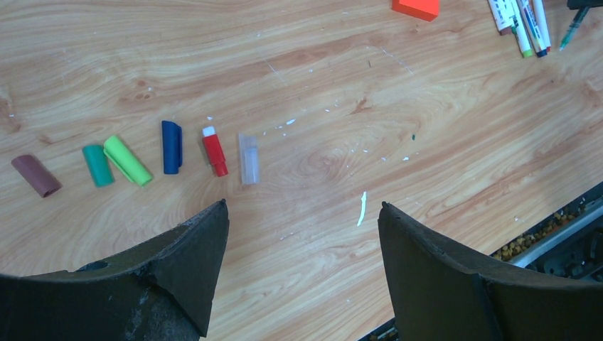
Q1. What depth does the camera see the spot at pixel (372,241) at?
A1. 296 millimetres

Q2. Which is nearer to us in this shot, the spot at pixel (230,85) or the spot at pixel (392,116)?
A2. the spot at pixel (230,85)

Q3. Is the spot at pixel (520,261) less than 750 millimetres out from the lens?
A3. yes

